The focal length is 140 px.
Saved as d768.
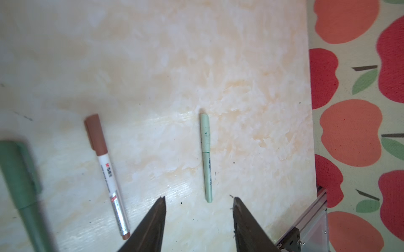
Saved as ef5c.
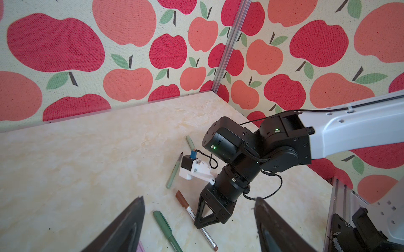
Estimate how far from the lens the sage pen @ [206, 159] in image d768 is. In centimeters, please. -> 23.2 cm
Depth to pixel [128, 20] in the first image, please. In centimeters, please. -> 17.6 cm
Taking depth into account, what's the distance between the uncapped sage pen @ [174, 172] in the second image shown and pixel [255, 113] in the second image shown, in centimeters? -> 58.4 cm
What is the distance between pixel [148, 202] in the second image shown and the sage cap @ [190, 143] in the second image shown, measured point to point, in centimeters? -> 22.1 cm
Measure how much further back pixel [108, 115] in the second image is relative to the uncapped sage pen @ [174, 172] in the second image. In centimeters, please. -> 9.3 cm
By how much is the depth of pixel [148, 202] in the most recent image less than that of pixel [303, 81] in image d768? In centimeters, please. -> 6.3 cm
